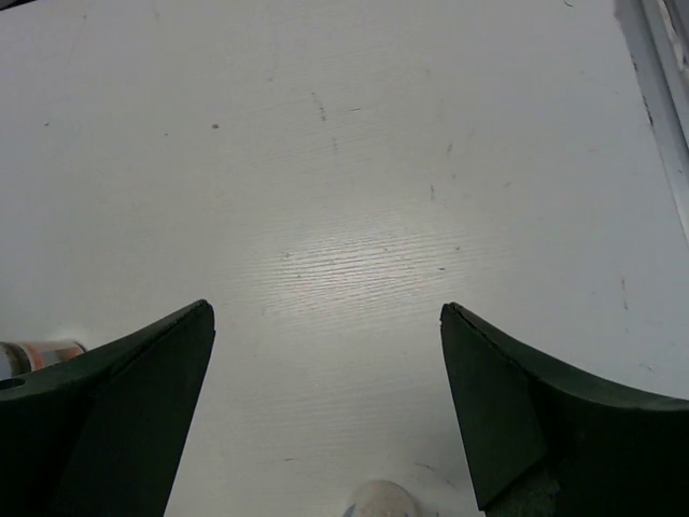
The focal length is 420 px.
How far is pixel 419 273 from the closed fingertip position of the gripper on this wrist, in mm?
227

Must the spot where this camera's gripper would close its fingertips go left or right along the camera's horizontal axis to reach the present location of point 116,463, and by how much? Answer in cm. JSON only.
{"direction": "left", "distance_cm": 4.1}

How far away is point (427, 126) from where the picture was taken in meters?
0.386

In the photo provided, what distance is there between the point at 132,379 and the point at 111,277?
1.240ft

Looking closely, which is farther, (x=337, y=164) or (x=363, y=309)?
(x=337, y=164)

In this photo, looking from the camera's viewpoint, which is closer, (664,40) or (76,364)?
(76,364)

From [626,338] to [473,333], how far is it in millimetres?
286

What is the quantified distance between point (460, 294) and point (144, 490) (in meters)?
0.296

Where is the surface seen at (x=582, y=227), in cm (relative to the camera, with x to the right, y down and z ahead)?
(19.7, -3.1, 34.7)

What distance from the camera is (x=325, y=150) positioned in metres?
0.401

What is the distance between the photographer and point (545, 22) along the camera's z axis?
38.2cm

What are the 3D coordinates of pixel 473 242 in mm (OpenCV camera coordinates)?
(110, -19, 361)

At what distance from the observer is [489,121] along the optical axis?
0.376m

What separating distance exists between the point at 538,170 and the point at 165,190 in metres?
0.355

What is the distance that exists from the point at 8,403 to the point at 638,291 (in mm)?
391

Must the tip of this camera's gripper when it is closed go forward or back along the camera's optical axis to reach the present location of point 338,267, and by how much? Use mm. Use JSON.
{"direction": "forward", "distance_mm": 230}

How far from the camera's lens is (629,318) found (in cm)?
32.9

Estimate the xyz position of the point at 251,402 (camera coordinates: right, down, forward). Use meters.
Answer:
(-0.083, 0.122, 0.374)

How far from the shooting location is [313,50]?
0.421 meters

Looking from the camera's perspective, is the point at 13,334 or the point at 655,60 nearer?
the point at 655,60

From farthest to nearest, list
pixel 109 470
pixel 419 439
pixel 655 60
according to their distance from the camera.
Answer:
pixel 655 60 → pixel 419 439 → pixel 109 470

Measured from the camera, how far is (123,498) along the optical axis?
90 mm

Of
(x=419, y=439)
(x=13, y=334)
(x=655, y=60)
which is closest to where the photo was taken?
(x=419, y=439)

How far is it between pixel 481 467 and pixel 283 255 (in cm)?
30.4

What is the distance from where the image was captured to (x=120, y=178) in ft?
1.439

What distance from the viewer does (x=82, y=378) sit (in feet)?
0.260

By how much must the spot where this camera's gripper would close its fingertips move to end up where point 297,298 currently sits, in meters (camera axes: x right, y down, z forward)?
(-0.036, 0.014, 0.232)
